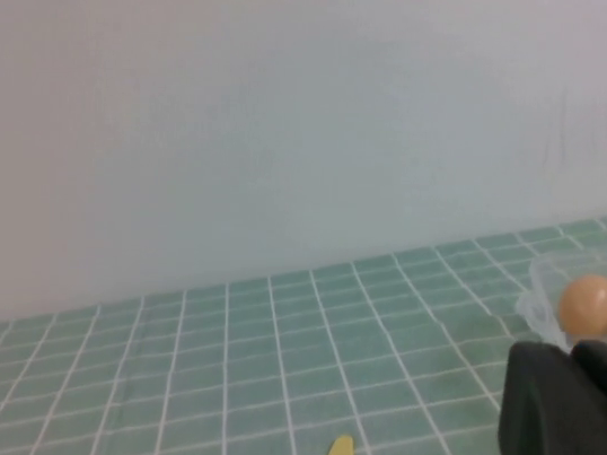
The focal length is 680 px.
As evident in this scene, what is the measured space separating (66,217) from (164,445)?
317mm

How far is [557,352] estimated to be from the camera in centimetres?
10.8

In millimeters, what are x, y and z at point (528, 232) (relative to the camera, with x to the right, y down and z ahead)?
(251, 5, 768)

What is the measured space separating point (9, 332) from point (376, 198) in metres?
0.42

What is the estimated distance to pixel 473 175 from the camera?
744 mm

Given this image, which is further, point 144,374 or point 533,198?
point 533,198

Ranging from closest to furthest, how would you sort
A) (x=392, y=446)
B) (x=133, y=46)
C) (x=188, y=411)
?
(x=392, y=446)
(x=188, y=411)
(x=133, y=46)

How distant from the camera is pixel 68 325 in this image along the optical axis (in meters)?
0.72

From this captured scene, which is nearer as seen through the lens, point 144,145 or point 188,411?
point 188,411

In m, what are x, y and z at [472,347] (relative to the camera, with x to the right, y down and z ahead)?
(0.133, 0.095, 0.542)

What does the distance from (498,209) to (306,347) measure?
301 millimetres

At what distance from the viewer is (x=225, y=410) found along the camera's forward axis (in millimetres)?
512

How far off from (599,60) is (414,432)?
46.5 centimetres

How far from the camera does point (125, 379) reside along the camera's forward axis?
1.921 feet

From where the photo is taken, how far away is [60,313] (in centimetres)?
75.9

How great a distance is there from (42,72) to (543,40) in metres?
0.49

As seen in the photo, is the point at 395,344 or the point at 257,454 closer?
the point at 257,454

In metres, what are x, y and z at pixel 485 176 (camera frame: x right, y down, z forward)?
(0.197, -0.055, 0.746)

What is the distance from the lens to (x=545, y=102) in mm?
723

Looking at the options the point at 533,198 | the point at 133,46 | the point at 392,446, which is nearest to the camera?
the point at 392,446

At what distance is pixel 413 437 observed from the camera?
0.44m

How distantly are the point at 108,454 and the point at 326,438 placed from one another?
15.5 cm

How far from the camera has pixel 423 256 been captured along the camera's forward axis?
2.449 feet
